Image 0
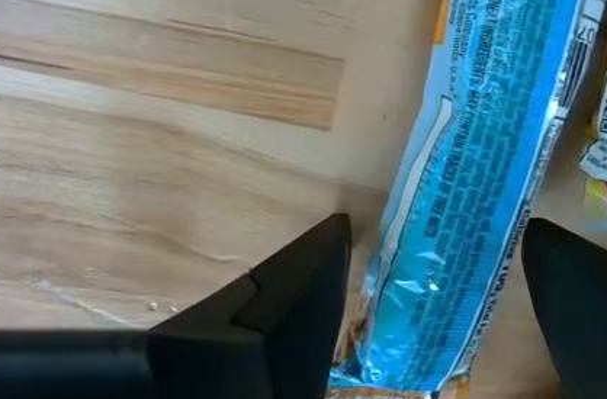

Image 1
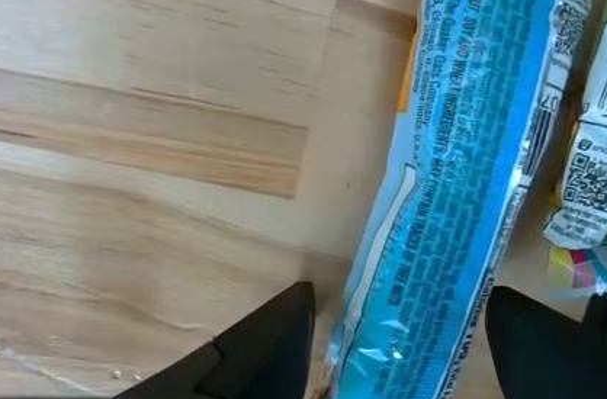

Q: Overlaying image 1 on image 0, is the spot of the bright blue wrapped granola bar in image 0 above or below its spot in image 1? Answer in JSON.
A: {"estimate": "above"}
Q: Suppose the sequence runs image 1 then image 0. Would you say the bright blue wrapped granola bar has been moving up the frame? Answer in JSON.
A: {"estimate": "yes"}
